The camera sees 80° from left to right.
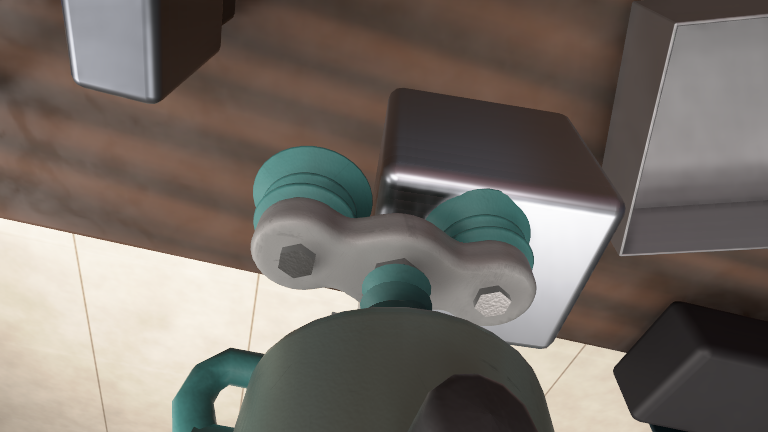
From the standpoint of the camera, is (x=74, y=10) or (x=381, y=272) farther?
(x=74, y=10)

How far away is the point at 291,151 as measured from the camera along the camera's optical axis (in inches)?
4.66

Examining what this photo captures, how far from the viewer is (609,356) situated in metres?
1.724

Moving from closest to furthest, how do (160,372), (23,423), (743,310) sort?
1. (743,310)
2. (160,372)
3. (23,423)

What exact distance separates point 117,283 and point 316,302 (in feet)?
2.281

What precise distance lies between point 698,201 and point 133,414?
2.406m

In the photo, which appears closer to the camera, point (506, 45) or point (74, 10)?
point (74, 10)

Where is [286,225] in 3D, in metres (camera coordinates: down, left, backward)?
(0.002, 0.022, -0.102)

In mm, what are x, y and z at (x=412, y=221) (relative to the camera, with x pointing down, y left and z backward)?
(1, -7, -108)

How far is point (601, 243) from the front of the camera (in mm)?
132

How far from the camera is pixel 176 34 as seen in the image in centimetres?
17.9

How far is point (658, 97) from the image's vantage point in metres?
0.231

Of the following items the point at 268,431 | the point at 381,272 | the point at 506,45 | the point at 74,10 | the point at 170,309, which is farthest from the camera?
the point at 170,309

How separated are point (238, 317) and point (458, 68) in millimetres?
1590

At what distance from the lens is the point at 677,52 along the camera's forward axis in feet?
0.866

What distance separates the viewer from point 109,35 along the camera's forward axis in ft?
0.537

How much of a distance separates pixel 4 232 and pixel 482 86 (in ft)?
5.831

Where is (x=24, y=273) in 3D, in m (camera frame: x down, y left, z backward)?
(0.199, 1.246, -1.602)

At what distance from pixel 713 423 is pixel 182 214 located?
0.458 metres

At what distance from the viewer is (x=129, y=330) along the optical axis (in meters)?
1.754

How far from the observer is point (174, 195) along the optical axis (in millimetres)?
338

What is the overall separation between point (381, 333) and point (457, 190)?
0.223ft
